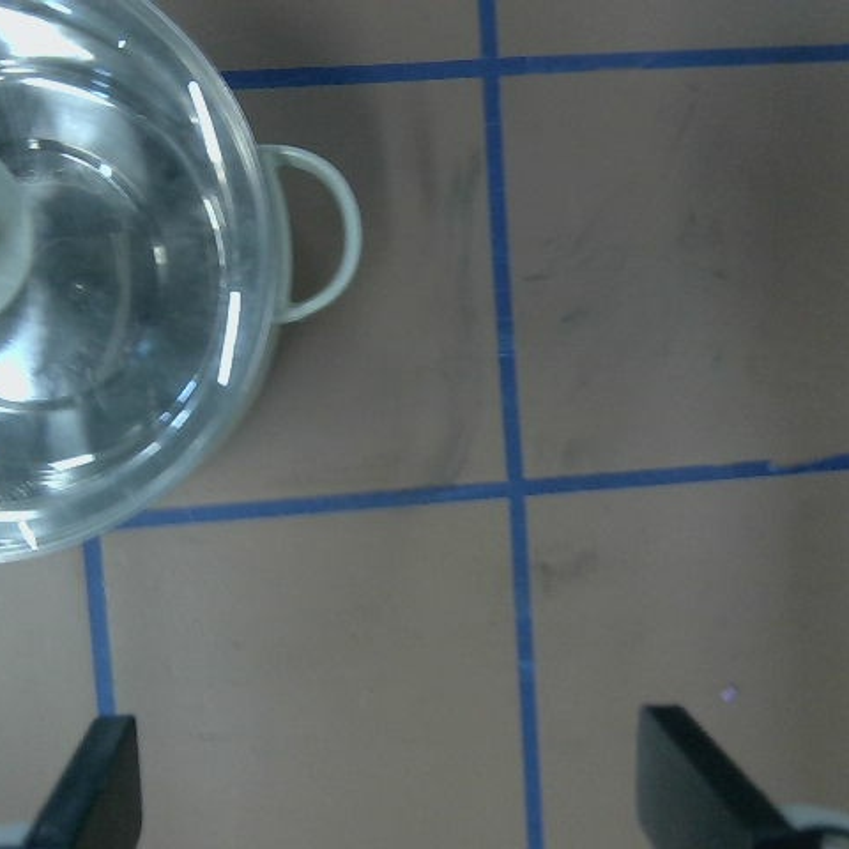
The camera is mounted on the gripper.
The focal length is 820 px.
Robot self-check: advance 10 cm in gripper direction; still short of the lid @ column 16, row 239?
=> Yep.
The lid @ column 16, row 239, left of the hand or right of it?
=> Left.
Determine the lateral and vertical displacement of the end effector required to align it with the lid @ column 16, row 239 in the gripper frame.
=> Left by 13.4 cm, up by 11.6 cm.
